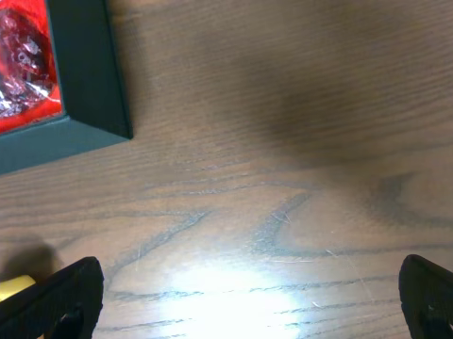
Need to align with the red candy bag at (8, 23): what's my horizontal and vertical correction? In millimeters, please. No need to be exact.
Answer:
Left by 181 mm / up by 76 mm
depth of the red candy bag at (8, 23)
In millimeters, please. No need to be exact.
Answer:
227 mm
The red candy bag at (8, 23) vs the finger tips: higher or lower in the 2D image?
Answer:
Higher
